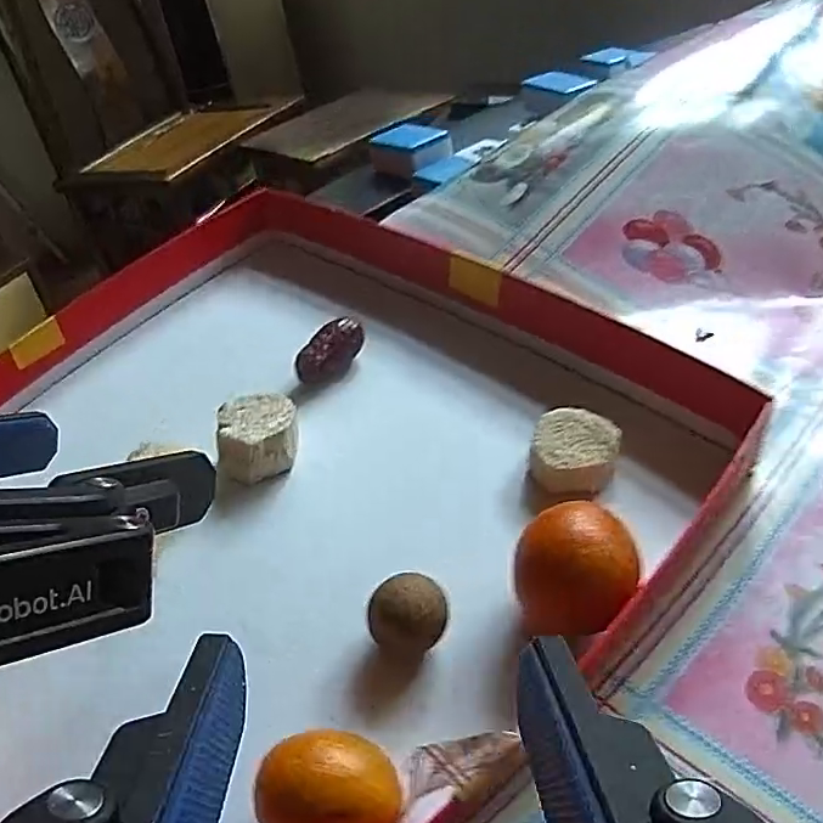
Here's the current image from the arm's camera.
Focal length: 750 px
The photo places the orange at (576,562) at a depth of 7 inches.
